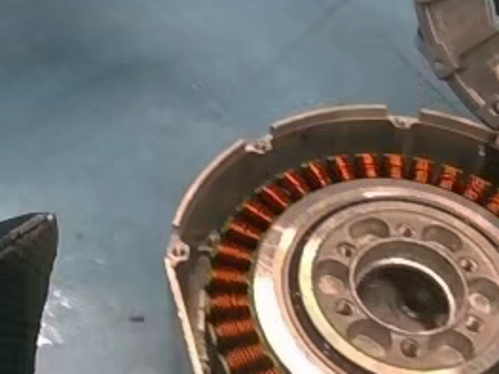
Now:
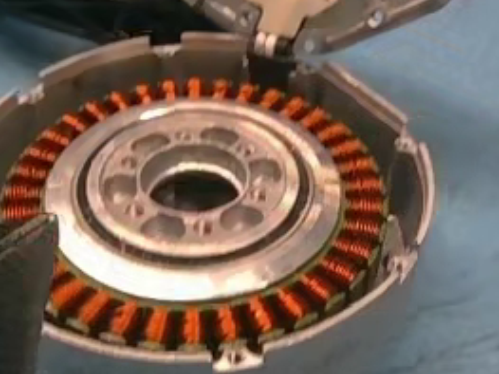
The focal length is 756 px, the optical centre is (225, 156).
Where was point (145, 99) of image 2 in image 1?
[370, 172]
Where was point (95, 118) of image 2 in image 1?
[318, 183]
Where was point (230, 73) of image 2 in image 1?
[462, 160]
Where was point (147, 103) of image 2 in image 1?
[371, 177]
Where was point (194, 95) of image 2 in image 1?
[421, 180]
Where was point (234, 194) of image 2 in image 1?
[444, 309]
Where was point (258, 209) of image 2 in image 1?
[470, 341]
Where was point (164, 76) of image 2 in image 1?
[392, 148]
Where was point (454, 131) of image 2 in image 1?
out of view
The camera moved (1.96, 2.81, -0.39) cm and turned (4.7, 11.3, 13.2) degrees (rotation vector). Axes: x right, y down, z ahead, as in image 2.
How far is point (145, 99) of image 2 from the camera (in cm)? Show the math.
Match in image 1: (370, 172)
Lens distortion: small
Without the rotation = (370, 172) rotated by (-4.7, -11.3, -13.2) degrees = (228, 217)
Shift in y = 217 - 99 = 118 px
Pixels from centre = 217 - 156 = 61 px
Depth = (focal length * move down - pixels from centre * move ahead) / shift = (756 * 2.81 - 61 * (-0.39)) / 118 = (2124.36 - (-23.79)) / 118 = 2148.15 / 118 = 18.2 cm
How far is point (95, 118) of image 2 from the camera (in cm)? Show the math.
Match in image 1: (318, 183)
Lens distortion: small
Without the rotation = (318, 183) rotated by (-4.7, -11.3, -13.2) degrees = (181, 240)
Shift in y = 240 - 118 = 122 px
Pixels from centre = 240 - 156 = 84 px
Depth = (focal length * move down - pixels from centre * move ahead) / shift = (756 * 2.81 - 84 * (-0.39)) / 122 = (2124.36 - (-32.76)) / 122 = 2157.12 / 122 = 17.7 cm
